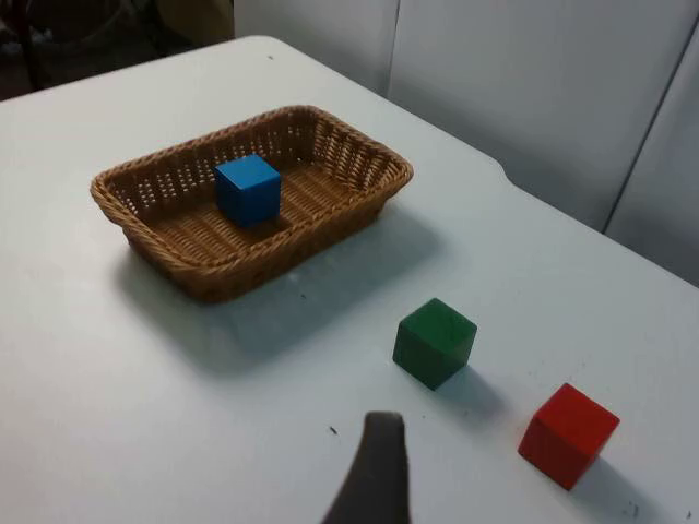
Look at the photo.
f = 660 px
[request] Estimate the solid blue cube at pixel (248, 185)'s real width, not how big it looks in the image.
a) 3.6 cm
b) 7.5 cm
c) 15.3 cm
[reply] b)
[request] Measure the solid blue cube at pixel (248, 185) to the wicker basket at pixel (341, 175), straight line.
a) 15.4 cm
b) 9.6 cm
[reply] a)
